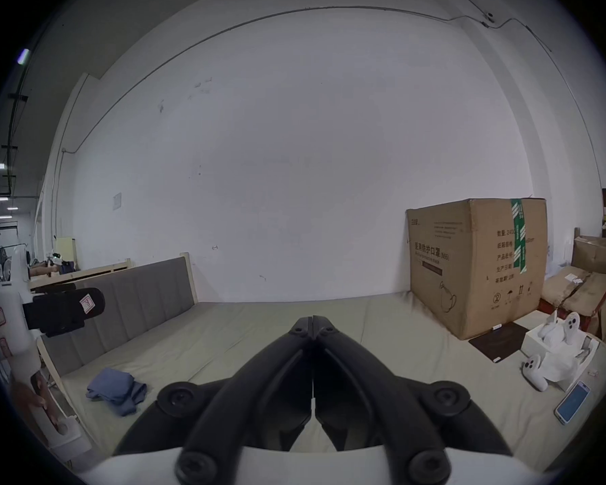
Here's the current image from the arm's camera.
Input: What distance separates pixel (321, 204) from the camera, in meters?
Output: about 1.119 meters
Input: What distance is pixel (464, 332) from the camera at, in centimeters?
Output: about 47.2 centimeters
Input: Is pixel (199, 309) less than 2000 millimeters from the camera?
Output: yes
